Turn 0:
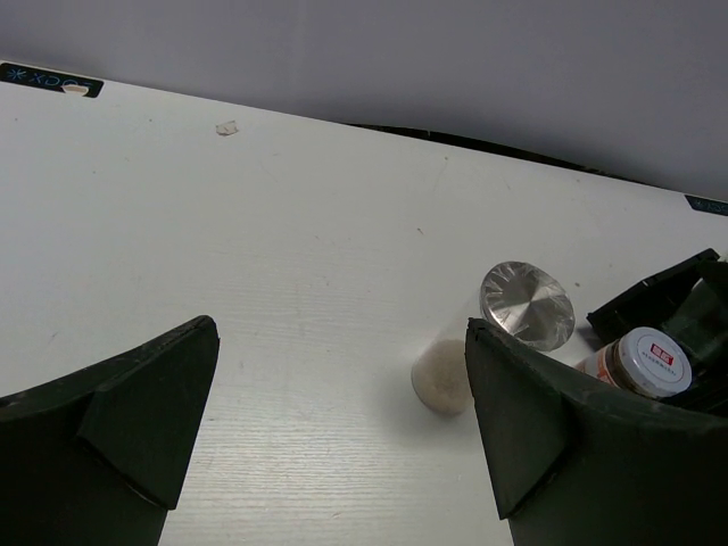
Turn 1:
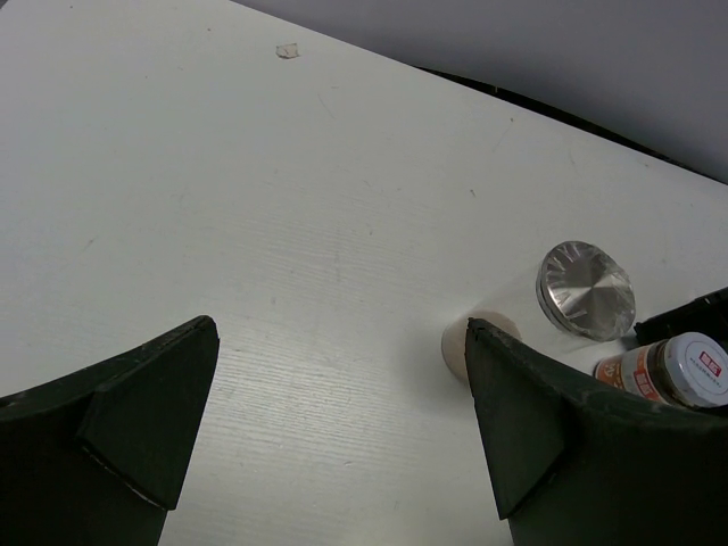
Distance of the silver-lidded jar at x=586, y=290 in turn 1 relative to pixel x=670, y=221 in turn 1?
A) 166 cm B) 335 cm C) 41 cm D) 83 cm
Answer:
C) 41 cm
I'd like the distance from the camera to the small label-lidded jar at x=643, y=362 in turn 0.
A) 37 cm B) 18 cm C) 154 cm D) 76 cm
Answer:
A) 37 cm
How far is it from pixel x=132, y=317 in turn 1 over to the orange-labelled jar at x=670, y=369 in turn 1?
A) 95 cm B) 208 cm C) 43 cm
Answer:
C) 43 cm
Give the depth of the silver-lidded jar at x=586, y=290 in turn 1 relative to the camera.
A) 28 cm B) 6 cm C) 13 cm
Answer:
A) 28 cm
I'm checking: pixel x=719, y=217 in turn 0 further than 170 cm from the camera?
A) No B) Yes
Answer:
A) No
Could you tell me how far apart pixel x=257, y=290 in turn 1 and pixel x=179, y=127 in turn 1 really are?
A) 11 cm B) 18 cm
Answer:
B) 18 cm
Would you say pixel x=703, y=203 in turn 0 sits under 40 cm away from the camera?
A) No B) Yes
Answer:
A) No
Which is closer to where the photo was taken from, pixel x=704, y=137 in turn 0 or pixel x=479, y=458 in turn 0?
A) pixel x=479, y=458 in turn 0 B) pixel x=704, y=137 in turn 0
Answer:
A) pixel x=479, y=458 in turn 0
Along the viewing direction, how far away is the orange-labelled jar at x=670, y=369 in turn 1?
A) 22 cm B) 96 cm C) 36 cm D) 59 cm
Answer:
C) 36 cm
